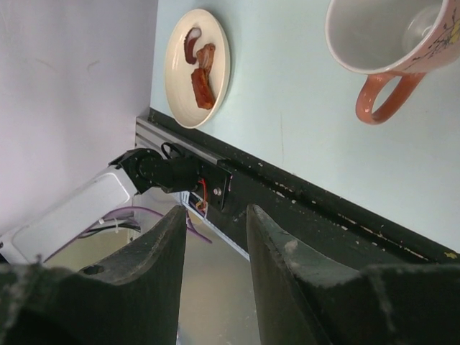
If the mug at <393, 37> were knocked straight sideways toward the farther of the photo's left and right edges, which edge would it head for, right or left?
Left.
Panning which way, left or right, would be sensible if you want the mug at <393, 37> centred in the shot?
Right.
